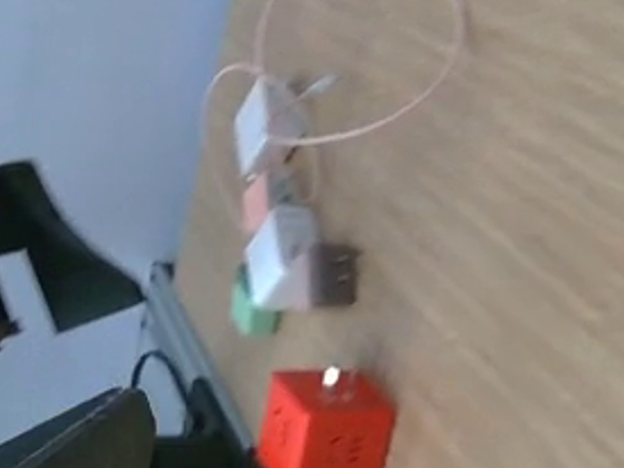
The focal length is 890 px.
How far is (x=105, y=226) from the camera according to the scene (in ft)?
3.168

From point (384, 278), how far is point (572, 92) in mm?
188

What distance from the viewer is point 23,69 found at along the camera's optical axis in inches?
34.29

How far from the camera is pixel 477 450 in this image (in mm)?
443

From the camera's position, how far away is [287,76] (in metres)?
0.704

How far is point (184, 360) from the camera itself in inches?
34.49

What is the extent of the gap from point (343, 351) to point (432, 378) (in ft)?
0.362

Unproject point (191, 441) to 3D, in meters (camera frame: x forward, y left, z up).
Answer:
(0.735, 0.098, -0.171)

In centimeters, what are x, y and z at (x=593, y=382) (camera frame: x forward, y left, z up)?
(37.0, -12.1, -6.4)

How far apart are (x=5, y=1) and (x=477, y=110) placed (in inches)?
21.14

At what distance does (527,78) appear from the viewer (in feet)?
1.407

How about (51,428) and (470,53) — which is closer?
(51,428)

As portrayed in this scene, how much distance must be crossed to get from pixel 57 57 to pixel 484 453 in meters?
0.610

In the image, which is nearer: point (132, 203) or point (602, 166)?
point (602, 166)

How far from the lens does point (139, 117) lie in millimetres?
927

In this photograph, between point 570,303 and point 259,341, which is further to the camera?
point 259,341

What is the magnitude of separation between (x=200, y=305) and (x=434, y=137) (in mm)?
416

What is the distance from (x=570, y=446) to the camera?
38.0cm

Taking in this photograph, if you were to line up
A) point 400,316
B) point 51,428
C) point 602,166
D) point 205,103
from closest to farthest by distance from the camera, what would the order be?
1. point 51,428
2. point 602,166
3. point 400,316
4. point 205,103

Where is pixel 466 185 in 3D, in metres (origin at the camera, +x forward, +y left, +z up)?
(0.471, -0.083, 0.026)

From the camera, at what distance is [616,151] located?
0.370 metres

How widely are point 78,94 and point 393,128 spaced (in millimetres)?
450

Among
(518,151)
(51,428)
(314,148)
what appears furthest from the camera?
(314,148)
